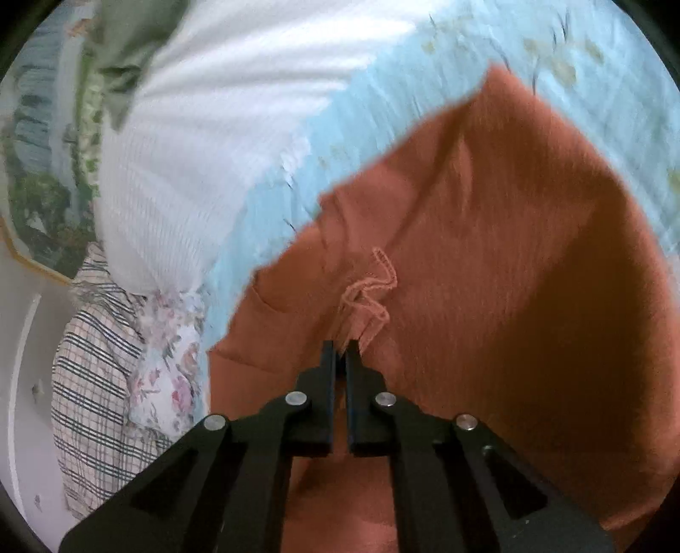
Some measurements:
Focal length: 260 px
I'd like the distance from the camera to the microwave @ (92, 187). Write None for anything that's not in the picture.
None
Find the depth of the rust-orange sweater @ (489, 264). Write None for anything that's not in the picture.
10.3 cm from the camera.
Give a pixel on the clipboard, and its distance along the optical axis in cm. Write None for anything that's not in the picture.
None
